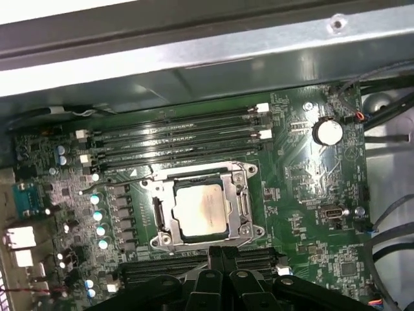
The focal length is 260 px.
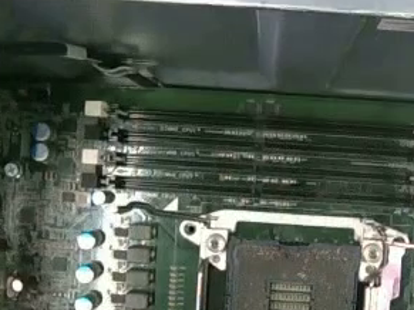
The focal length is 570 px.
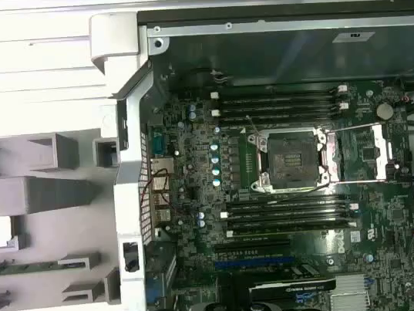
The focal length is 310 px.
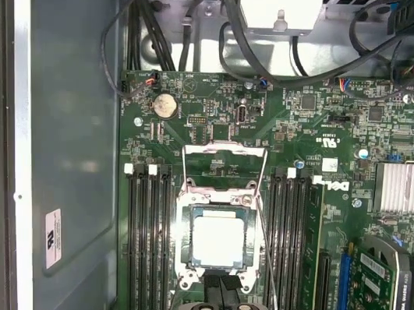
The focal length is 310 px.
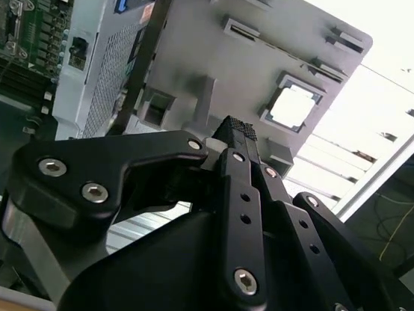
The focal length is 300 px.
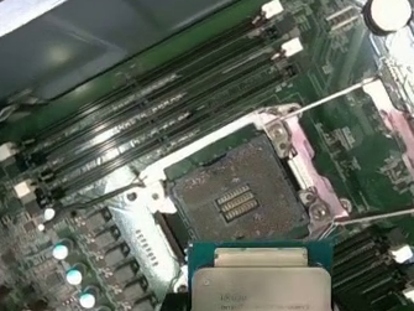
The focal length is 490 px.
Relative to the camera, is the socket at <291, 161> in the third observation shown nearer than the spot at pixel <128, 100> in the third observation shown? no
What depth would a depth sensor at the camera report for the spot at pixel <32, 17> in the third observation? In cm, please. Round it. 40cm
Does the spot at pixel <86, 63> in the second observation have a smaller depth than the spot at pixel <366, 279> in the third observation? yes
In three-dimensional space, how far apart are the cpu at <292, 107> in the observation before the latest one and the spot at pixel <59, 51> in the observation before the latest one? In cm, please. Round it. 27cm
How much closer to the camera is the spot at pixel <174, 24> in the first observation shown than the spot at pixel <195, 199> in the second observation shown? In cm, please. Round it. 19cm
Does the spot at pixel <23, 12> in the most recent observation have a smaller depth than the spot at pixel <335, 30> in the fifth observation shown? yes
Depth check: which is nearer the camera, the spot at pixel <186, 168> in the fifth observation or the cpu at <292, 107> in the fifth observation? the spot at pixel <186, 168> in the fifth observation
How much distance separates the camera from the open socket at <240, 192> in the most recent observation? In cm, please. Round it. 25cm
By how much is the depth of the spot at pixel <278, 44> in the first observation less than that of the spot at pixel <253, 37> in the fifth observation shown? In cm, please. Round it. 24cm
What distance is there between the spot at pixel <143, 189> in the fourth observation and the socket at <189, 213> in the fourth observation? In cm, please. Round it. 5cm
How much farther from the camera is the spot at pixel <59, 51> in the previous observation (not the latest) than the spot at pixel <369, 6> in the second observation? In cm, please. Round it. 23cm
